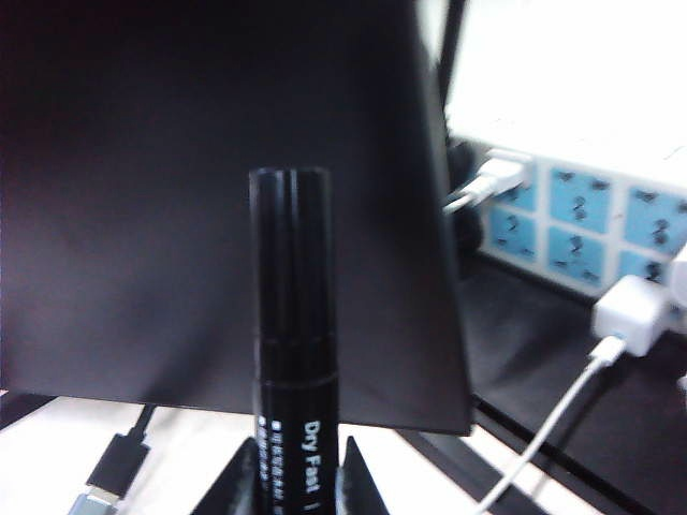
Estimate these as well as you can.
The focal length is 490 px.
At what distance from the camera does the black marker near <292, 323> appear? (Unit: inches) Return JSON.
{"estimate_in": 3.3}
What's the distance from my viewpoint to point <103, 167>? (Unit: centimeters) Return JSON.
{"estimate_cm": 14.6}
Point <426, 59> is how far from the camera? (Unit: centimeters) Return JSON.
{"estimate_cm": 10.9}
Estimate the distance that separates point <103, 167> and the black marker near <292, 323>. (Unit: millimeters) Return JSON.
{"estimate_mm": 97}
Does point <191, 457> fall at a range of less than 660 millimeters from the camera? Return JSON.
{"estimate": true}
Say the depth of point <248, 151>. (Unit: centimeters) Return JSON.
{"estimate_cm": 13.0}
